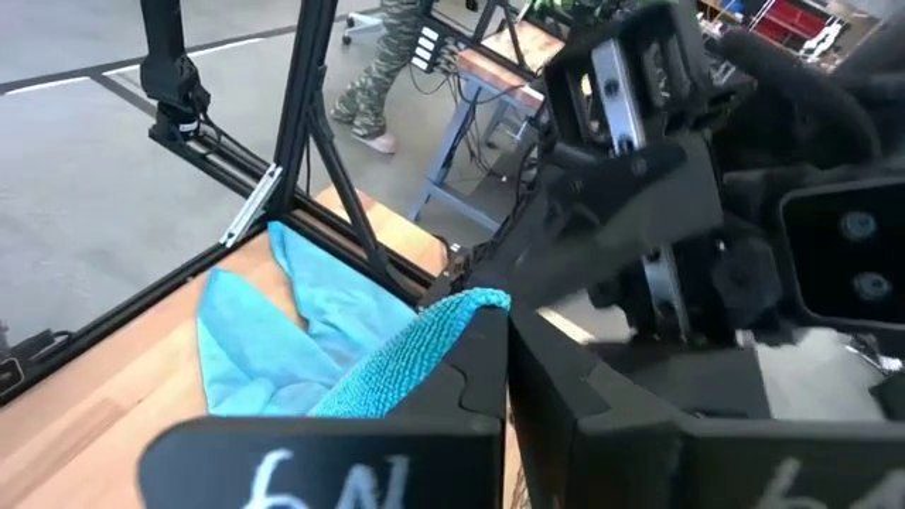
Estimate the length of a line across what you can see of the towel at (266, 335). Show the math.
True span ≈ 28.6 cm
Opposite edges: (203, 390), (347, 266)
Span in the image = √((347 − 203)² + (390 − 266)²) = 190 px
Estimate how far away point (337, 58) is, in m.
3.063
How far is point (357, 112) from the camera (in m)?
2.544
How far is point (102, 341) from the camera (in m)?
0.556
